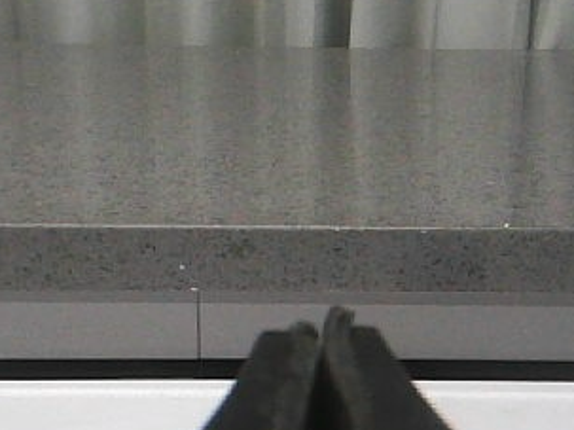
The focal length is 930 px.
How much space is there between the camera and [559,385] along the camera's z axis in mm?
544

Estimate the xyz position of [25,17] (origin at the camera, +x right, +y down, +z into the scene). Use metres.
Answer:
(-0.320, -0.241, 1.142)

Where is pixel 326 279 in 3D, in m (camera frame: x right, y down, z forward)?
(0.023, 0.036, 0.527)

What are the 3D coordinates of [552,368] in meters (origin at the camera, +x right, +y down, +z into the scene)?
(0.158, 0.091, 0.555)

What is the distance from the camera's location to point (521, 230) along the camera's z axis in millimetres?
514

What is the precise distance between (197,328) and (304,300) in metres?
0.068

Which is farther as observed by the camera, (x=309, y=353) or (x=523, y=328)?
(x=523, y=328)

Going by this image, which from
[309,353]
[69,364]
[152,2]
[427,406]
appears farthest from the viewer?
[152,2]

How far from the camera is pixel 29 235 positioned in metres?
0.522

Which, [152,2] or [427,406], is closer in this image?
[427,406]

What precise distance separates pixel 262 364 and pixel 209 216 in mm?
422

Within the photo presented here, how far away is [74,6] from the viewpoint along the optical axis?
1.100m

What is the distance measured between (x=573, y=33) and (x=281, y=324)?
2.303 ft

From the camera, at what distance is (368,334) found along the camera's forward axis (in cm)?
12.1

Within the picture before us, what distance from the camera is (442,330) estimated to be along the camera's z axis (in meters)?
0.549

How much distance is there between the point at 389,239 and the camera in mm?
518

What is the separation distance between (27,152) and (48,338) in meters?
0.167

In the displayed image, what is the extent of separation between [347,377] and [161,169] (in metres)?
0.529

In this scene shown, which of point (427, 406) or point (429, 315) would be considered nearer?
point (427, 406)

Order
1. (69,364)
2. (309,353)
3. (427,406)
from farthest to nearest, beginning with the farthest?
(69,364)
(309,353)
(427,406)

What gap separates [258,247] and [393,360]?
41.1cm

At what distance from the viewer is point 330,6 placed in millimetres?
1101

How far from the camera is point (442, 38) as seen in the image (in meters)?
1.108
